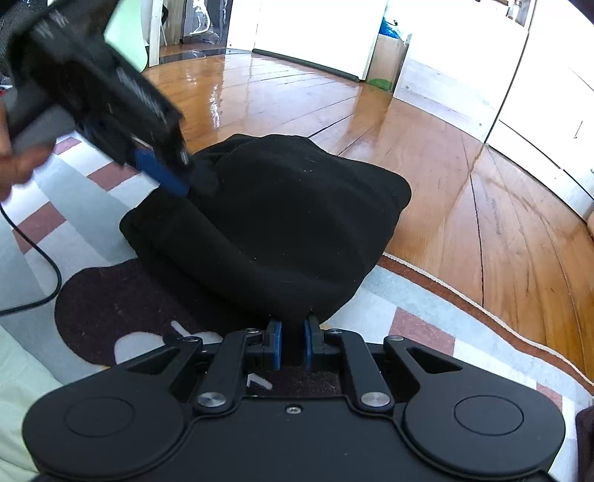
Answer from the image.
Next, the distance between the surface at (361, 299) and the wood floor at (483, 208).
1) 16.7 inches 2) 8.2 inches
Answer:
1)
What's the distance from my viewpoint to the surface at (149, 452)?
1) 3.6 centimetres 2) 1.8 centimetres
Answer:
1)
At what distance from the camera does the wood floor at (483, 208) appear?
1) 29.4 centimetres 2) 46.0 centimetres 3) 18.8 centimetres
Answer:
2)
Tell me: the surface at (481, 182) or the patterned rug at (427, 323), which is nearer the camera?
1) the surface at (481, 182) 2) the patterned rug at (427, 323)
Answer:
2)
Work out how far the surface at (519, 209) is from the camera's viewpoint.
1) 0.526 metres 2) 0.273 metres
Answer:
1)
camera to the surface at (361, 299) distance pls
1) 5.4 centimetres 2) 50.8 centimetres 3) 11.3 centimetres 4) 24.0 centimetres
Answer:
4)
